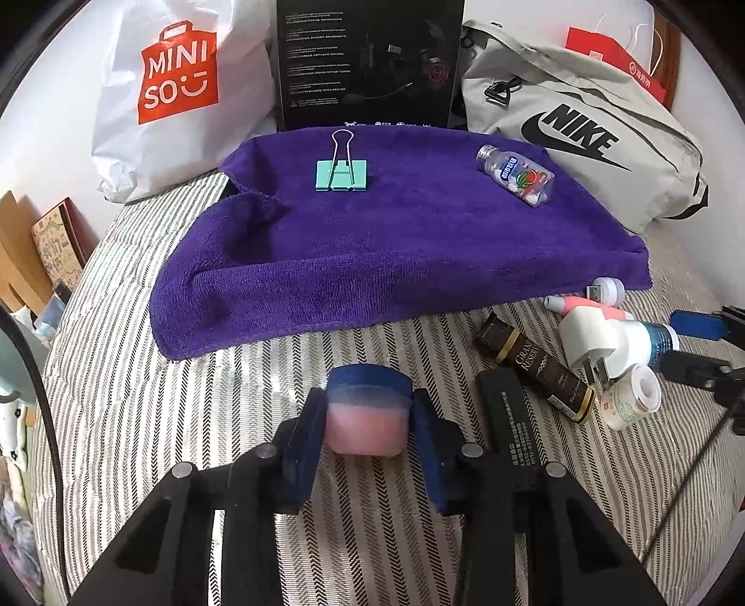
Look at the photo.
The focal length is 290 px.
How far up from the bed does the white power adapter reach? ~1.0 in
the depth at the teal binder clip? ~8.3 in
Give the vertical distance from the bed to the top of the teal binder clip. ~1.0 in
